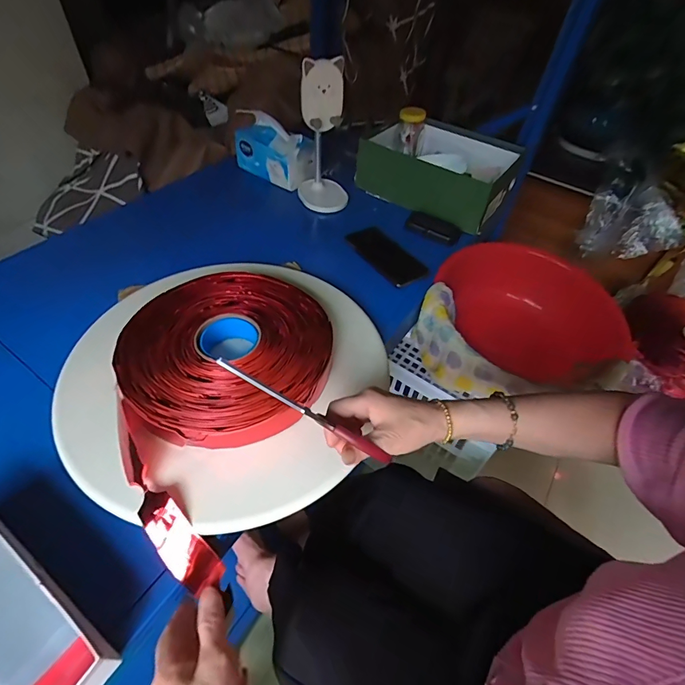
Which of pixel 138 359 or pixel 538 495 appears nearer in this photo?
pixel 138 359

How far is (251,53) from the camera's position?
1197 millimetres

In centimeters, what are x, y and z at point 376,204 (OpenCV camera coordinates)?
(7.5, -30.6, 85.9)

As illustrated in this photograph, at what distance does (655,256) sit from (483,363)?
3.236ft

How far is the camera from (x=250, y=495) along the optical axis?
41.0 cm

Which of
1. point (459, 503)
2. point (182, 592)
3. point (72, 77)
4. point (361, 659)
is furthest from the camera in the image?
point (72, 77)

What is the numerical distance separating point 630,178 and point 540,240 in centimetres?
34.1

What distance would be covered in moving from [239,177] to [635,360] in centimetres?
110.5

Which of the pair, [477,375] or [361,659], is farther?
[477,375]

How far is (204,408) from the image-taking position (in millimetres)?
424

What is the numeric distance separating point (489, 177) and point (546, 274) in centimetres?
26.7

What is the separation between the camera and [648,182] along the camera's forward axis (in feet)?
3.78

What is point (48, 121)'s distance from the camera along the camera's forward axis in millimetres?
1182

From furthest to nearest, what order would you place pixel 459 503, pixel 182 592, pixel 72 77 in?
pixel 72 77 → pixel 459 503 → pixel 182 592

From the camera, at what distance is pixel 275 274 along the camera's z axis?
2.048ft

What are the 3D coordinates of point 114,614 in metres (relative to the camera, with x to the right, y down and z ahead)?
(-0.207, 0.247, 0.353)

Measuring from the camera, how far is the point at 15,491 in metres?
0.42

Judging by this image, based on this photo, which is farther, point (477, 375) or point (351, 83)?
point (351, 83)

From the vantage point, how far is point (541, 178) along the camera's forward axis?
131.7 centimetres

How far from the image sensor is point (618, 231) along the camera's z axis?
1235 mm

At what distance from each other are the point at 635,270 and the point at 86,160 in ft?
5.75

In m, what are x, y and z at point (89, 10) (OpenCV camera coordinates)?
(-0.799, -1.049, 1.229)

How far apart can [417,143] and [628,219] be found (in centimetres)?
73.3
